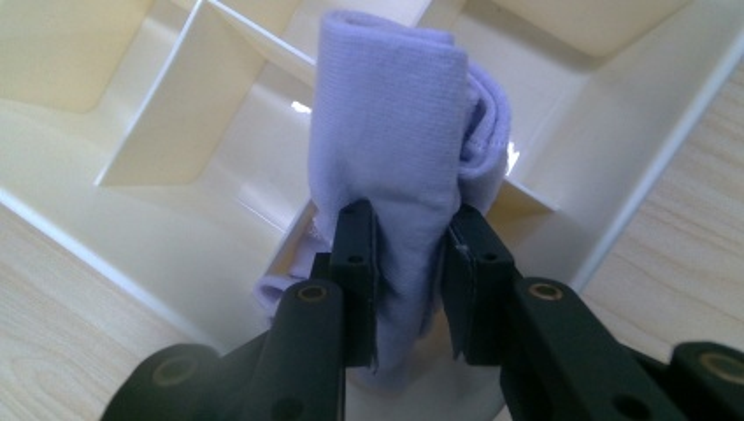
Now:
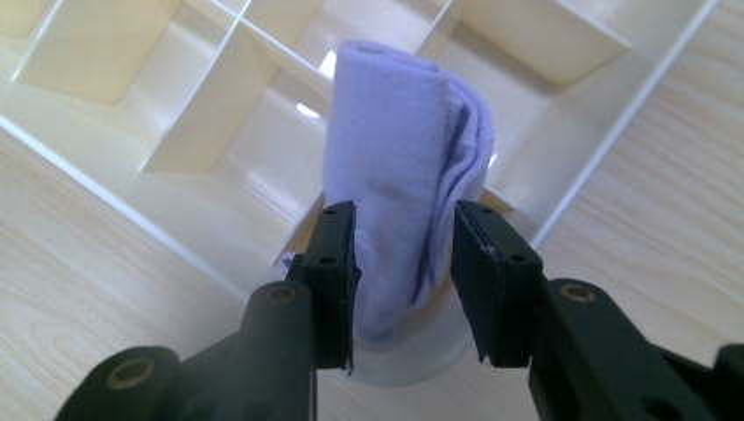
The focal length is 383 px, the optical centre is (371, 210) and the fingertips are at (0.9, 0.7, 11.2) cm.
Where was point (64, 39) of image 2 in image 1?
[10, 38]
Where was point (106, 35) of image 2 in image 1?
[65, 33]
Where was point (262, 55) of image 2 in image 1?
[242, 44]
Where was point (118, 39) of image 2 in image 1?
[82, 37]
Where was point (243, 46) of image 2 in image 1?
[214, 31]
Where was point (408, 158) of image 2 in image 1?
[424, 157]
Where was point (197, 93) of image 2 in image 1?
[159, 89]
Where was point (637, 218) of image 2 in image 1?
[705, 215]
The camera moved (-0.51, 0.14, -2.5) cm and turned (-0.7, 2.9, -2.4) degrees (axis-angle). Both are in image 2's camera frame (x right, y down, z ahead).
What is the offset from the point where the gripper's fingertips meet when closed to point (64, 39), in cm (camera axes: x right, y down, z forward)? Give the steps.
Same point in image 1: (10, 38)
Lens distortion: small
Without the rotation = (10, 38) rotated by (0.7, -2.9, 2.4) degrees = (-23, 7)
Disparity in x = -23 - 64 = -87 px
Pixels from centre = -23 - 371 = -394 px
Depth = (focal length * move right - pixels from centre * move ahead) / disparity = (383 * (-0.51) - (-394) * (-2.5)) / (-87) = (-195.33 - 985) / (-87) = -1180.33 / (-87) = 13.6 cm
Right of the camera = (x - centre x) * depth / focal length = (64 - 371) * 13.6 / 383 = -10.9 cm
Down from the camera = (y - centre y) * depth / focal length = (39 - 210) * 13.6 / 383 = -6.1 cm
From the fingertips = (right, down, depth) - fingertips = (-10.9, -6.1, 13.6) - (0.9, 0.7, 11.2) = (-11.8, -6.8, 2.4) cm
Would closing now pinch that exact spot? no
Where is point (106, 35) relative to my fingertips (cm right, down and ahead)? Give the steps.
Same point in image 1: (65, 33)
Lens distortion: small
Without the rotation = (65, 33) rotated by (0.7, -2.9, 2.4) degrees = (38, 6)
Disparity in x = 38 - 106 = -68 px
Pixels from centre = 38 - 371 = -333 px
Depth = (focal length * move right - pixels from centre * move ahead) / disparity = (383 * (-0.51) - (-333) * (-2.5)) / (-68) = (-195.33 - 832.5) / (-68) = -1027.83 / (-68) = 15.1 cm
Right of the camera: about -10.6 cm
Down from the camera: about -7.0 cm
From the fingertips = (right, down, depth) - fingertips = (-10.6, -7.0, 15.1) - (0.9, 0.7, 11.2) = (-11.5, -7.7, 3.9) cm
Would closing now pinch that exact spot? no
